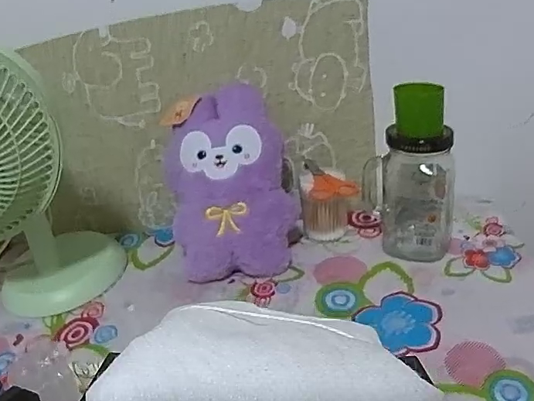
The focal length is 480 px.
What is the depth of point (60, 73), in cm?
55.4
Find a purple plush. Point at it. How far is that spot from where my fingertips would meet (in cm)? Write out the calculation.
Where the fingertips would meet: at (266, 373), depth ≈ 12.9 cm
Purple plush: at (237, 213), depth ≈ 49.9 cm
Forward = object depth − fingertip depth = 49.9 − 12.9 = 37.0 cm
Right of the fingertips ≈ -2.7 cm
Down from the fingertips ≈ -6.7 cm
Total distance = √(forward² + right² + down²) = √(37.0² + (-2.7)² + (-6.7)²) = 37.7 cm
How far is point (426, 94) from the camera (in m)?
0.425
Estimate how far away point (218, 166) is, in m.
0.506
